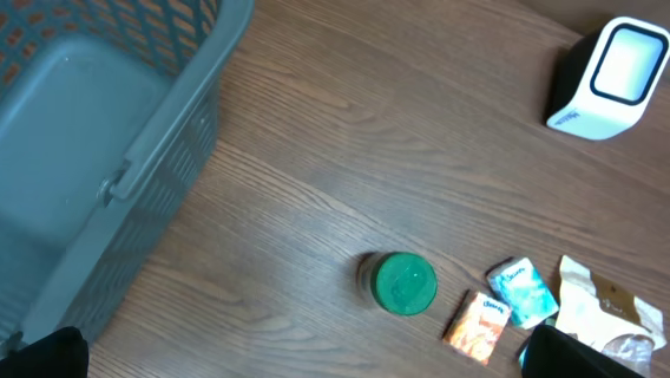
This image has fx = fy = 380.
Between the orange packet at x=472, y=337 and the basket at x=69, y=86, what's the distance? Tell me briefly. Straight-line distance, the orange packet at x=472, y=337 to the basket at x=69, y=86: 58.0 centimetres.
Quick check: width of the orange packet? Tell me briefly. The breadth of the orange packet is about 5.5 centimetres.
